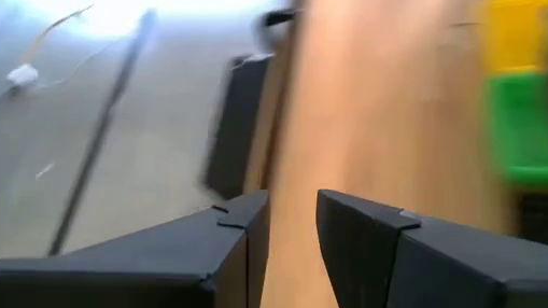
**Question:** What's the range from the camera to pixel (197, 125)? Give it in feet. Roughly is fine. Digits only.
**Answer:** 6

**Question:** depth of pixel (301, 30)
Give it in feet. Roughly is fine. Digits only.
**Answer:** 2

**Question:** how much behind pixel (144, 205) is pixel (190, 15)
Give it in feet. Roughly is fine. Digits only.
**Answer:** 2

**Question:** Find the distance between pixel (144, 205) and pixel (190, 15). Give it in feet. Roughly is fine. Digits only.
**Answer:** 4

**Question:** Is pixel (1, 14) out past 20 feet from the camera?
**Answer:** No

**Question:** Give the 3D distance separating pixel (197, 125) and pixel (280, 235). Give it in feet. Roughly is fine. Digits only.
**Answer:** 5

